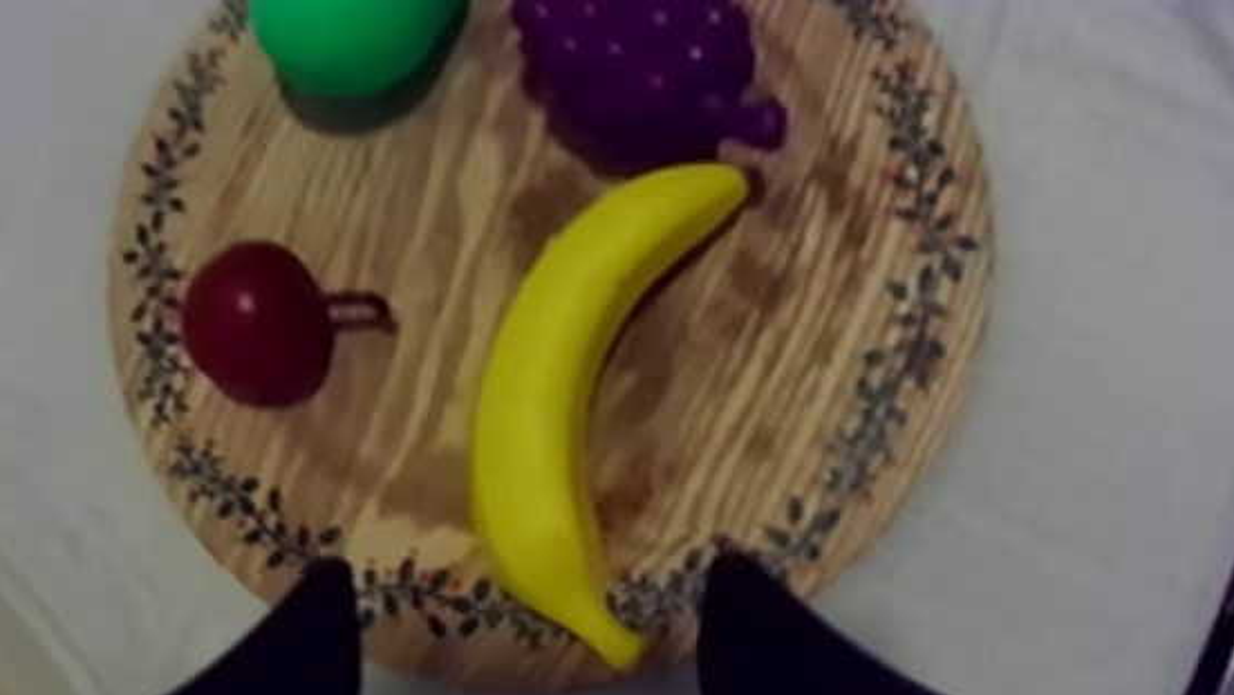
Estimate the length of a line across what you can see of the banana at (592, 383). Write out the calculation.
Physical size ≈ 14.1 cm
Edges: (541, 612), (639, 177)
Size in the image = √((639 - 541)² + (612 - 177)²) = 446 px
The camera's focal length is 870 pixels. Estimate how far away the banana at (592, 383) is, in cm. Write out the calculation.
Depth = focal length × physical size / size in the image = 870 × 14.1 / 446 = 27.5 cm
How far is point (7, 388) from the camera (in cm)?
34.5
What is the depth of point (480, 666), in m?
0.28
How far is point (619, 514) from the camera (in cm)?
28.2
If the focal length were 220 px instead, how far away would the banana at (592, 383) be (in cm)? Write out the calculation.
Depth = focal length × physical size / size in the image = 220 × 14.1 / 446 = 7.0 cm
